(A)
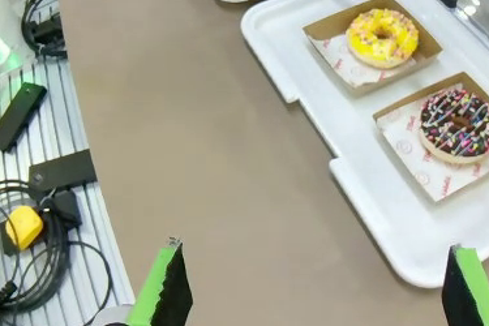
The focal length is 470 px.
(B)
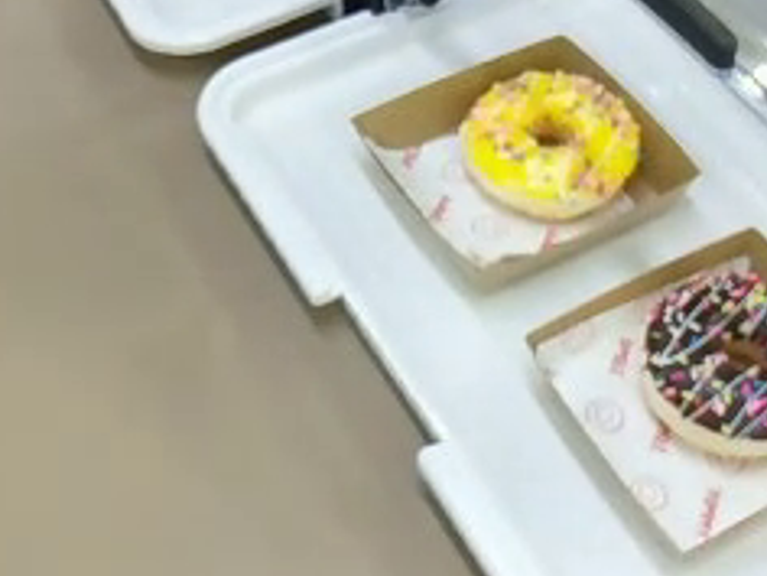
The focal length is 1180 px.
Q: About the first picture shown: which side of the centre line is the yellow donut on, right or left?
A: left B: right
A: B: right
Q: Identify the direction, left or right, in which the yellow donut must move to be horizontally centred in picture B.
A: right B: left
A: B: left
